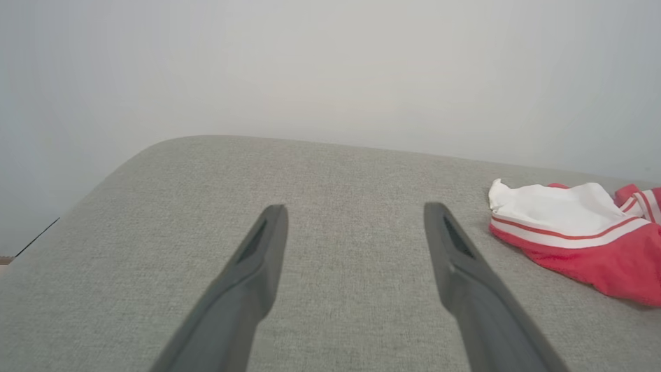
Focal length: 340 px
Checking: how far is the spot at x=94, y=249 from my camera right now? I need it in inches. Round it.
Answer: 12 inches
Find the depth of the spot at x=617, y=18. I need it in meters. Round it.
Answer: 0.51 meters
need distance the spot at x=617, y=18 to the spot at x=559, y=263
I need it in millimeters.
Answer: 494 millimeters
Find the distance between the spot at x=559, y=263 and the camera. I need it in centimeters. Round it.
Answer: 28 centimeters
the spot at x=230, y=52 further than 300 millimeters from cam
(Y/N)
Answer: Y
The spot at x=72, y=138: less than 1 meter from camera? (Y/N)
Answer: Y
